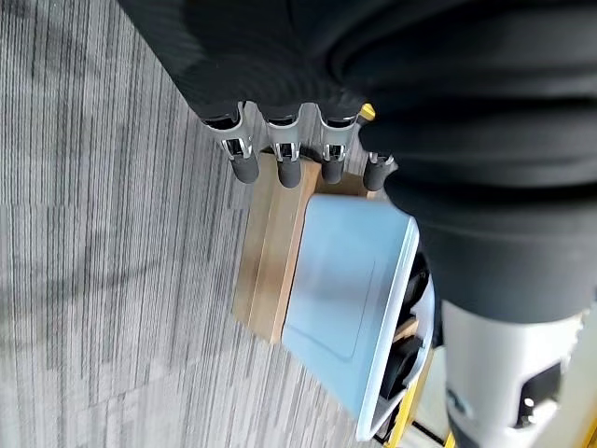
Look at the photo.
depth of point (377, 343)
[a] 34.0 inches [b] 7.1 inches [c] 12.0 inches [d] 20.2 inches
d
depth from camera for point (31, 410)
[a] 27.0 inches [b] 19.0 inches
b
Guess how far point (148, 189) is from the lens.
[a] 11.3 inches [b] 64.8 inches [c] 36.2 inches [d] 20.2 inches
d
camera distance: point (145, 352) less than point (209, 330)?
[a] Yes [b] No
a
